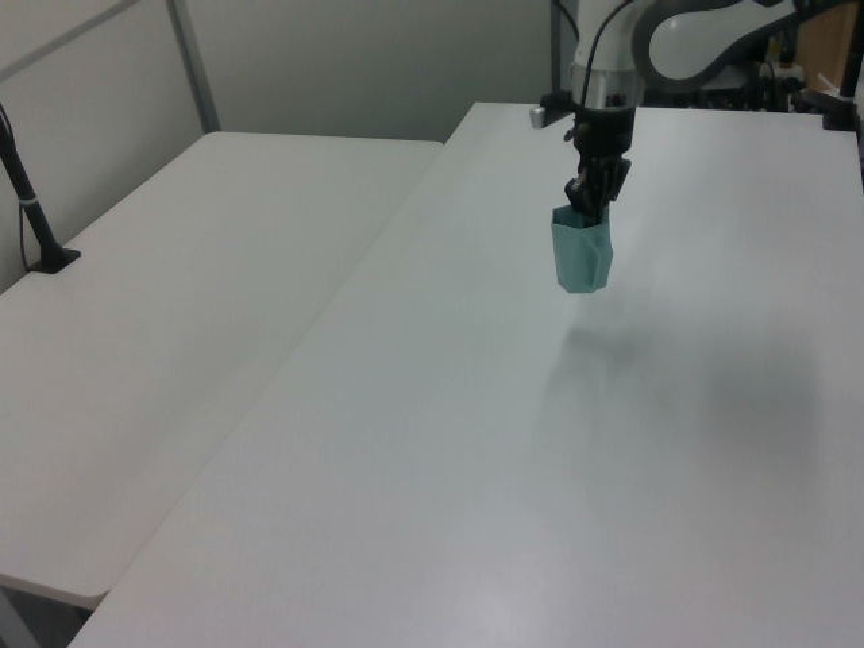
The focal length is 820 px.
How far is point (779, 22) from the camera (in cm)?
82.8
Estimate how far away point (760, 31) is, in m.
0.836
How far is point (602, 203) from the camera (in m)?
1.113
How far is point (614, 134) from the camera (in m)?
1.024
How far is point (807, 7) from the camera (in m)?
0.816
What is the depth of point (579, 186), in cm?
104.8
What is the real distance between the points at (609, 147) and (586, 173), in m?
0.043
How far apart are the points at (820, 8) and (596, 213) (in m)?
0.376
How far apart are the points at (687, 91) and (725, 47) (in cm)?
6.0
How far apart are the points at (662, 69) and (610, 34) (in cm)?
11.1
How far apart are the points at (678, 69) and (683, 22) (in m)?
0.047
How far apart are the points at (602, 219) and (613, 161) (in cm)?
8.3
